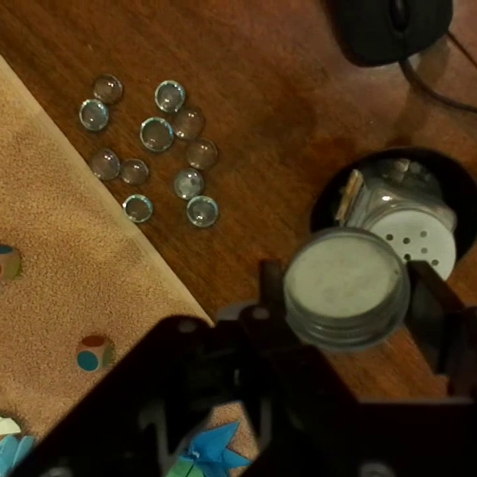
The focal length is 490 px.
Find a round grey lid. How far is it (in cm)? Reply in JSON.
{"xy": [342, 291], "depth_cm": 16.7}
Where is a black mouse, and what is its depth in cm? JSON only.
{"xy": [395, 29], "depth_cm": 25.8}
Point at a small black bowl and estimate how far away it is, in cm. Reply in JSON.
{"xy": [326, 214], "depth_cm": 28.5}
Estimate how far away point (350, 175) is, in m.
0.28
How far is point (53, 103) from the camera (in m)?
0.31
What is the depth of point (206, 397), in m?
0.12
